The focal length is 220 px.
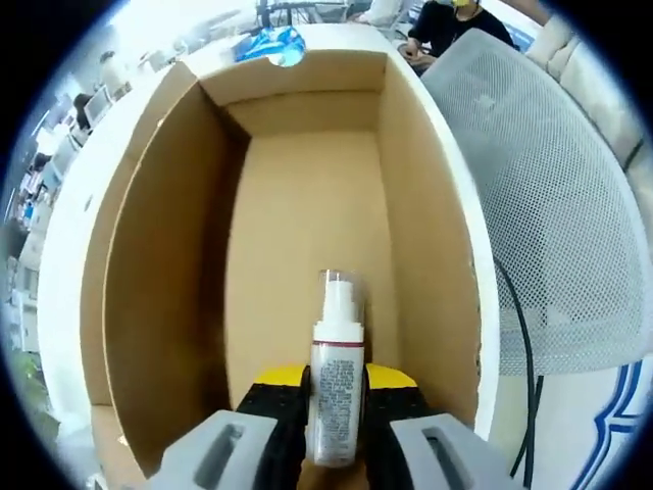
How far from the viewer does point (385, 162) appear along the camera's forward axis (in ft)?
0.519

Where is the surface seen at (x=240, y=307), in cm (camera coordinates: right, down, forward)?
(-6.9, 3.0, 14.2)

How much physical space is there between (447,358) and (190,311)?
0.512 feet

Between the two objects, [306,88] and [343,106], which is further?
[343,106]

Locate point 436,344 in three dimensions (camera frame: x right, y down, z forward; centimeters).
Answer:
(4.5, 3.5, 8.5)

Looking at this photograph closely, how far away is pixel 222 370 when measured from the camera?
0.130m

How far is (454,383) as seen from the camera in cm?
6.5

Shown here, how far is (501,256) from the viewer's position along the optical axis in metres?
0.171

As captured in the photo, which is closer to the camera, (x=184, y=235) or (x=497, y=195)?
(x=184, y=235)

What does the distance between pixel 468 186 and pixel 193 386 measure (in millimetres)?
193

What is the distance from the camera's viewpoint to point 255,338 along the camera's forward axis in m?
0.137

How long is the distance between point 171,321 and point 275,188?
12.9cm

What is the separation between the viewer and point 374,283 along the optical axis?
0.491 ft

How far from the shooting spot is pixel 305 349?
137 millimetres

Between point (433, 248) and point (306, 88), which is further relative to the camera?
point (306, 88)

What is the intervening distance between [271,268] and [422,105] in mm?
139

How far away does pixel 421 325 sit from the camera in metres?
0.102

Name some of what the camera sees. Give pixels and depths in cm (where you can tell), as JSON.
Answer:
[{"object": "blue packet", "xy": [270, 46]}, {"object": "open shoe box", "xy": [306, 204], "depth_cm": 16.3}, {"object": "mesh chair", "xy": [541, 204]}]
